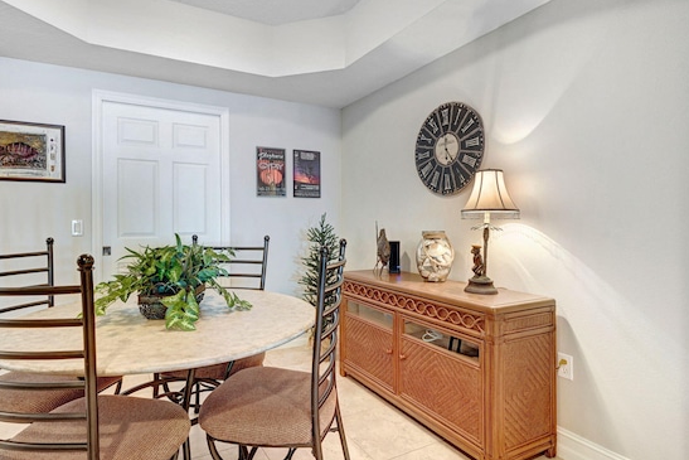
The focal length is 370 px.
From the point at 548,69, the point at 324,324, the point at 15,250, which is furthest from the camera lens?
the point at 15,250

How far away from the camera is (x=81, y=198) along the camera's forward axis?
2.72 m

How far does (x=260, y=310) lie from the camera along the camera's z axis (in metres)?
1.61

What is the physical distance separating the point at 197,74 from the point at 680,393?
339 cm

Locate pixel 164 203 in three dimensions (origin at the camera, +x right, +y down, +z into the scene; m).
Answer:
(-1.52, -0.22, 3.06)

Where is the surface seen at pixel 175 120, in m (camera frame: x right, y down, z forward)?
(-1.45, -0.94, 3.10)

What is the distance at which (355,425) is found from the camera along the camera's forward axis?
2.19 m

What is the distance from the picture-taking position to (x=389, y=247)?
284 cm

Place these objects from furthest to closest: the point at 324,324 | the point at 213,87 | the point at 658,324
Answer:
the point at 213,87 → the point at 658,324 → the point at 324,324

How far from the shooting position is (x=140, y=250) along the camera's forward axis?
296 centimetres

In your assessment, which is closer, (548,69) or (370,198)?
(548,69)

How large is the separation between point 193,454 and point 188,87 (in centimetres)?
274

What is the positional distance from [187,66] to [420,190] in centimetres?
197

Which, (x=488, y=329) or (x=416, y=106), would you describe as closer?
(x=488, y=329)

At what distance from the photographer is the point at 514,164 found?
86.5 inches

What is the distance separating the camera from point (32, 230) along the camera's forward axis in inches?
101

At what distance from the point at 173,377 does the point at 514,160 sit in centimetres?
223

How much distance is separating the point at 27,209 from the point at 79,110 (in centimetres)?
82

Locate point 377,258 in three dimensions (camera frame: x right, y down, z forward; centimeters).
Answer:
(27, 24, 320)

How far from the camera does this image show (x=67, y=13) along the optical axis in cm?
217

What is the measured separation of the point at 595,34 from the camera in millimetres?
1834

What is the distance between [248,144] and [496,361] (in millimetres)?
2674
